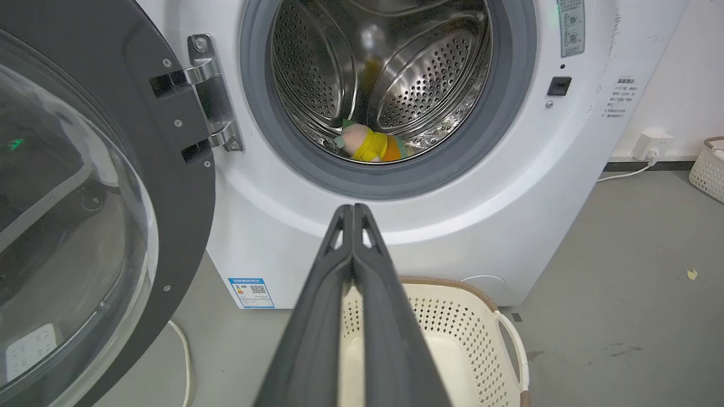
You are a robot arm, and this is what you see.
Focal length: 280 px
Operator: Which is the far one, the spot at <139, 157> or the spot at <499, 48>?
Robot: It would be the spot at <499, 48>.
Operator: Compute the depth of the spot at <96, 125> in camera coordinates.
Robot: About 22.4 cm from the camera.
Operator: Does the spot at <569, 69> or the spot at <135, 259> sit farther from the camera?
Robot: The spot at <569, 69> is deeper.
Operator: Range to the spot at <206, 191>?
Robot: Maybe 33.5 cm.
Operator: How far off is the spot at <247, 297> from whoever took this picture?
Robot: Its depth is about 57.0 cm.
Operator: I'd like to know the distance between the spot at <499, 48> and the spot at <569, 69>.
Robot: I'd say 8.4 cm.
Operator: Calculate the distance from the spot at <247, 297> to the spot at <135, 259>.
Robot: Somewhere around 36.1 cm.
